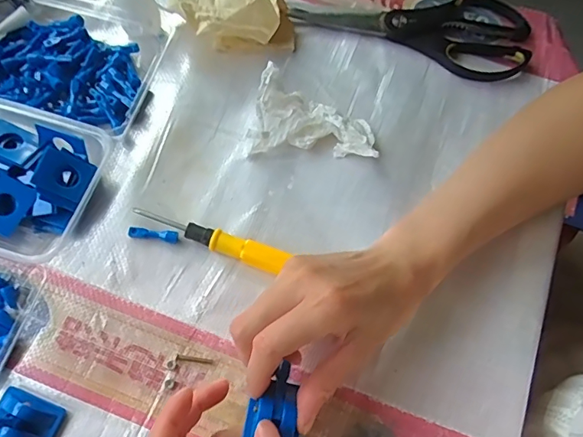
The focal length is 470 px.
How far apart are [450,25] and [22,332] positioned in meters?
0.453

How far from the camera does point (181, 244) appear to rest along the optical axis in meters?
0.361

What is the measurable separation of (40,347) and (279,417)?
0.598ft

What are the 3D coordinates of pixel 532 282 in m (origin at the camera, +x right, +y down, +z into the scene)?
(0.185, 0.050, 0.362)

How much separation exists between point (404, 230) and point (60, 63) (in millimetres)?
318

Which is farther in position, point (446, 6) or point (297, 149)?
point (446, 6)

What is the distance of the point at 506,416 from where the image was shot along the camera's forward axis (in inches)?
12.59

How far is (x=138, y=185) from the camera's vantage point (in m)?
0.378

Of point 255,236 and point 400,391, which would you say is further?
point 255,236

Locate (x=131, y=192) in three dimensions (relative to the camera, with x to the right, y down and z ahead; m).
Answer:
(-0.129, -0.020, 0.375)

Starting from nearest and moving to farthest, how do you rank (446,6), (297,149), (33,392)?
(33,392) < (297,149) < (446,6)

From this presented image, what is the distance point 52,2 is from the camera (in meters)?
0.422

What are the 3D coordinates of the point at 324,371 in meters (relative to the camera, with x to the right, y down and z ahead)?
(0.020, 0.093, 0.279)

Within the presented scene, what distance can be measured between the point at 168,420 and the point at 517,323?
0.832 feet

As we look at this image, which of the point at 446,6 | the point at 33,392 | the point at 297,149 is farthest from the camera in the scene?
the point at 446,6

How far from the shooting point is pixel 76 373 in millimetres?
318

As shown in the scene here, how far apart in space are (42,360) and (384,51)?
38.5 cm

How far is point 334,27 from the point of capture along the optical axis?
1.480 ft

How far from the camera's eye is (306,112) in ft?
1.271

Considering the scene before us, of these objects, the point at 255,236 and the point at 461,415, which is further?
the point at 255,236

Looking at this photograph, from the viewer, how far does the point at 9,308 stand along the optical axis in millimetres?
333

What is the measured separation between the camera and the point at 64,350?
0.324 m

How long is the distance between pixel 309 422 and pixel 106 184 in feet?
0.803
